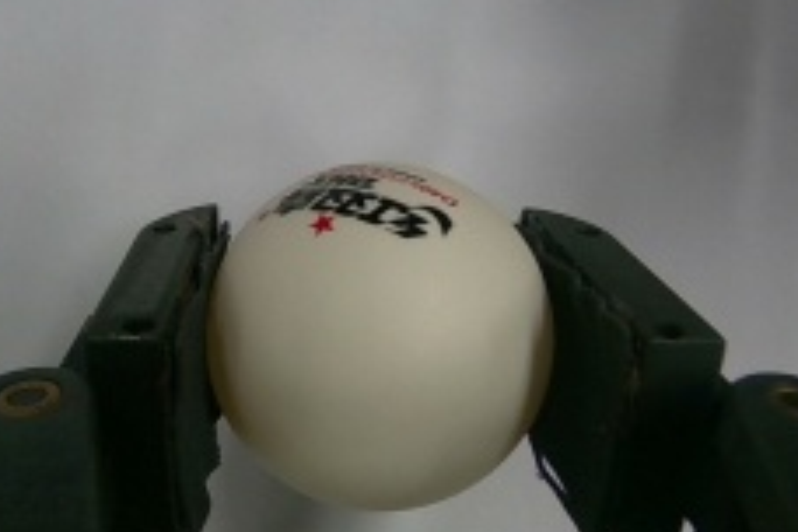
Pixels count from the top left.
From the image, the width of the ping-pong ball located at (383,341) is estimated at 0.033 m.
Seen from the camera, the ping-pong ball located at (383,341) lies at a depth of 0.063 m.
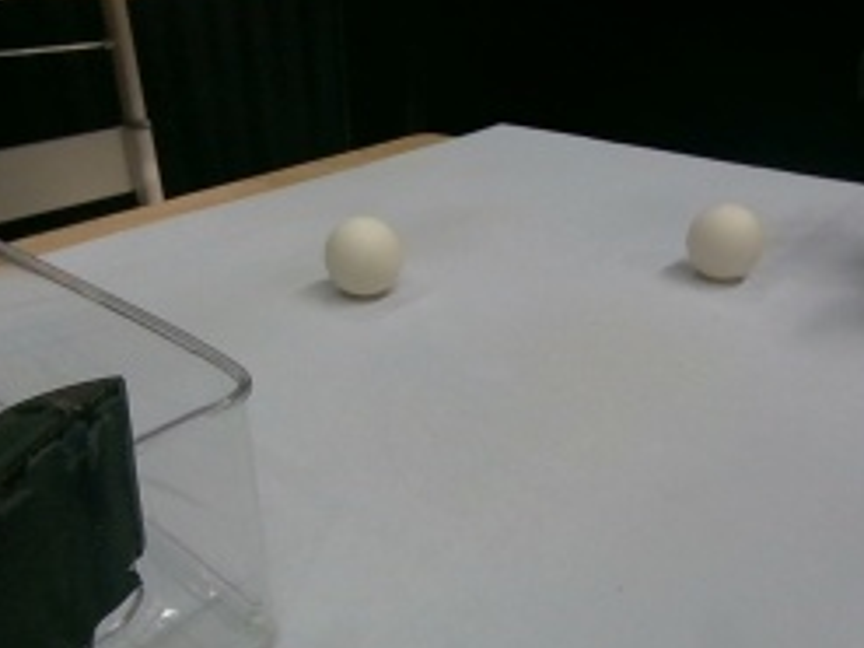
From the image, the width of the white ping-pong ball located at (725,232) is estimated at 0.040 m.
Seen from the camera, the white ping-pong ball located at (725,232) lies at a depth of 0.395 m.
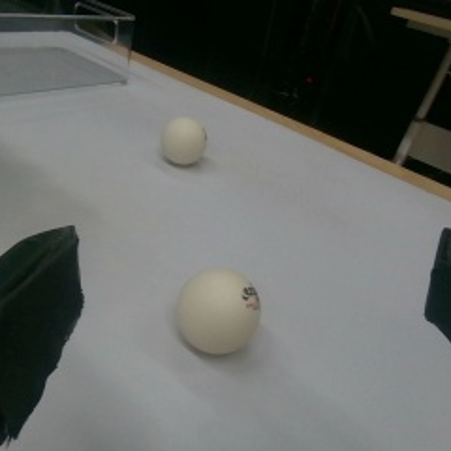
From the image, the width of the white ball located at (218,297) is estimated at 0.036 m.
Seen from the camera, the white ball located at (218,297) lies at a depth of 0.178 m.
